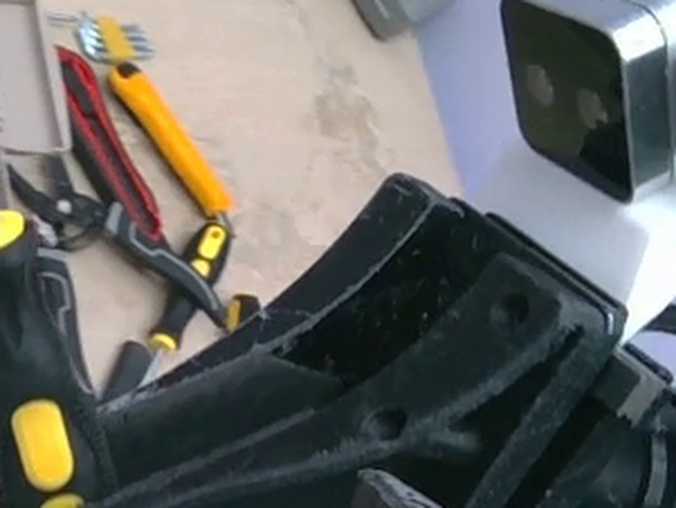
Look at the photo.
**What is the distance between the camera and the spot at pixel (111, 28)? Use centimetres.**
It's roughly 67.0 centimetres from the lens.

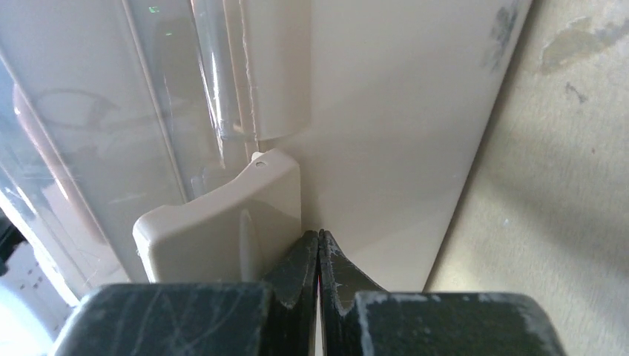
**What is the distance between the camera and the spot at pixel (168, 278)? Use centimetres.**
It's roughly 8.8 centimetres from the lens.

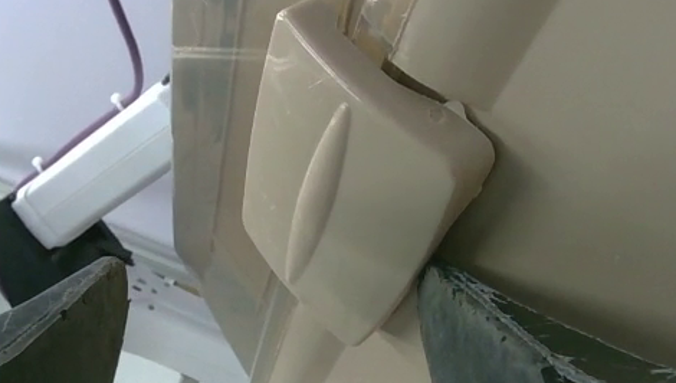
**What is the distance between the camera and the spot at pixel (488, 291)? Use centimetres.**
It's roughly 11.8 centimetres from the lens.

